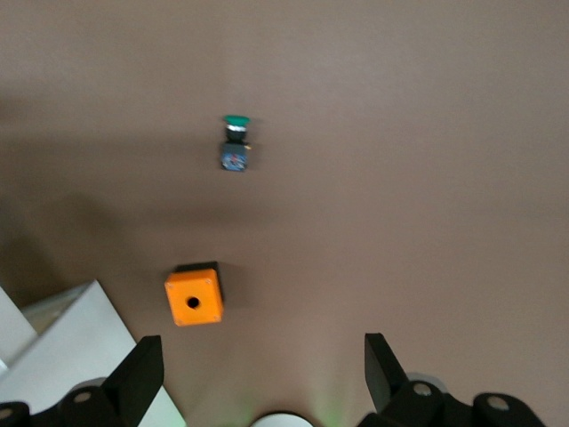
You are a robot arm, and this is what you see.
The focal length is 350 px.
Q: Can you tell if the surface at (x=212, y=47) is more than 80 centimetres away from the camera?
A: no
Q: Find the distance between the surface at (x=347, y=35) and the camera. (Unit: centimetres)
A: ~48.0 centimetres
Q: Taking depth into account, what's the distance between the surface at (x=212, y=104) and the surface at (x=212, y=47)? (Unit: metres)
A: ~0.077 metres
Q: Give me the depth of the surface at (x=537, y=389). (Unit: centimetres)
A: ~69.5 centimetres
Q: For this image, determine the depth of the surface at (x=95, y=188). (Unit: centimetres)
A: ~54.0 centimetres
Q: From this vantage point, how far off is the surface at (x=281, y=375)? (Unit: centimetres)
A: ~66.7 centimetres
